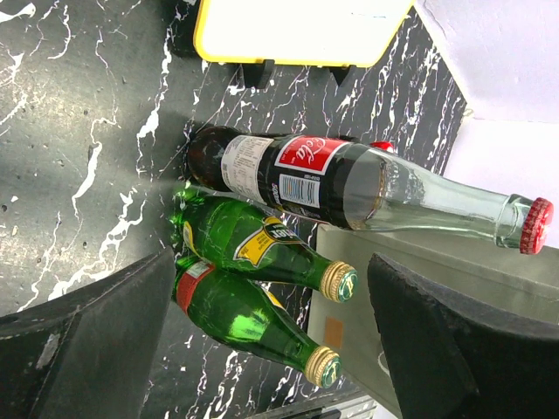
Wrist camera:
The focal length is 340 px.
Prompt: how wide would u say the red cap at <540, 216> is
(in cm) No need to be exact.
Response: That'd be about 1 centimeter.

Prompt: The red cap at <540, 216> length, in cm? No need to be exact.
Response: Around 3 centimeters, longest side.

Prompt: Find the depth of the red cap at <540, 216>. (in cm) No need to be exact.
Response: About 16 centimeters.

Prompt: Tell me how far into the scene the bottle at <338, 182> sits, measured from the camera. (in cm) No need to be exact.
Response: 21 centimeters, roughly.

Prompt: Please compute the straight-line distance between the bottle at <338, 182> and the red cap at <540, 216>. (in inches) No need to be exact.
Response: 4 inches or so.

